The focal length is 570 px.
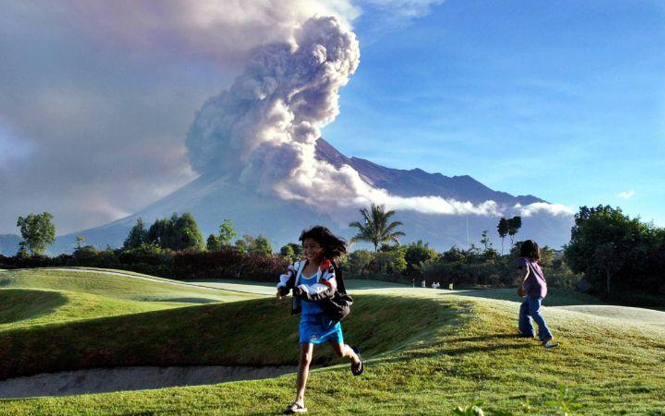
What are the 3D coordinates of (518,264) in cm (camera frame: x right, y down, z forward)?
(491, 150, 1512)

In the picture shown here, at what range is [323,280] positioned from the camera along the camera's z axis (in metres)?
9.39

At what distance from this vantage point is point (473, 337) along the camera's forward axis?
1544 centimetres

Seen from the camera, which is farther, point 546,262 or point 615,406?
point 546,262

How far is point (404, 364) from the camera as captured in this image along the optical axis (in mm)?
13078

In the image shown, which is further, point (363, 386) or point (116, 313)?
point (116, 313)

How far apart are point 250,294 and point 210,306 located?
2327 cm

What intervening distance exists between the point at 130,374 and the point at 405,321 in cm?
1093

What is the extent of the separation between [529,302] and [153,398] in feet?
32.5

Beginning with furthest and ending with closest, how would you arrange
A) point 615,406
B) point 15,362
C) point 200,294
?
point 200,294
point 15,362
point 615,406

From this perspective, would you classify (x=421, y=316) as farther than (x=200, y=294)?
No

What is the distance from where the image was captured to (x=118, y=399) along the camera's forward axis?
36.8 feet

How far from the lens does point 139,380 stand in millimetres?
21750

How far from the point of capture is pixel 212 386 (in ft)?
39.3

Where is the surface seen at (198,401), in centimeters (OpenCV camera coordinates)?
(-250, 360, 1065)

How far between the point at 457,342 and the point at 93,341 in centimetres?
1632

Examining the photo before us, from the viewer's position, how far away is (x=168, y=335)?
24.4 meters

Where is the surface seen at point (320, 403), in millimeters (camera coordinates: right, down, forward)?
(-206, 3481, 10195)

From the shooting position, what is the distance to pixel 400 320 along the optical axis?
782 inches

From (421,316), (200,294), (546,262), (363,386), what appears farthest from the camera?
(546,262)

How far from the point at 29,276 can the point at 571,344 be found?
168ft

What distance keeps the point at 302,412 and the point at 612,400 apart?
528cm

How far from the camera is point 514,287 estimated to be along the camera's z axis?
187 ft
